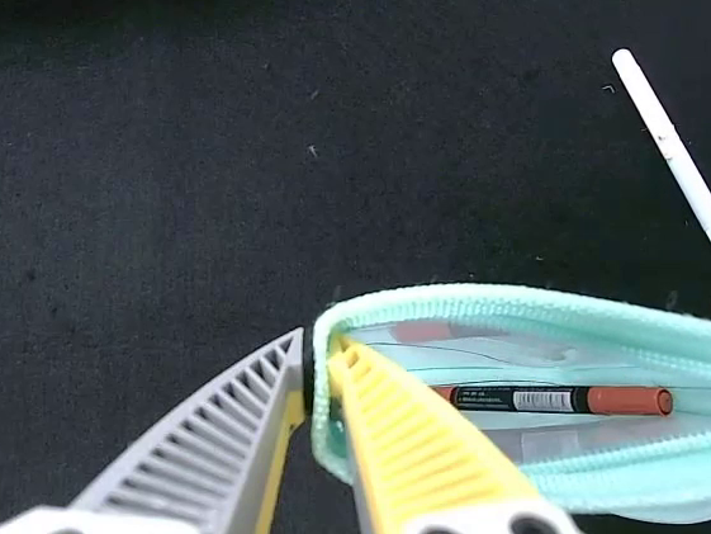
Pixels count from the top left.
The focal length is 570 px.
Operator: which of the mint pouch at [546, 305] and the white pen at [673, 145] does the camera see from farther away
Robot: the white pen
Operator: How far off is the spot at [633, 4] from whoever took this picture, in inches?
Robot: 12.6 inches.
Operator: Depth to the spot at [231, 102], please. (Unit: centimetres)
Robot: The camera is 31.7 centimetres from the spot at [231, 102].
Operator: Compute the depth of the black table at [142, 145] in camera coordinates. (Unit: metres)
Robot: 0.315 metres.
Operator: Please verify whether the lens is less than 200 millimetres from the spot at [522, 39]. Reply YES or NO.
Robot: NO.
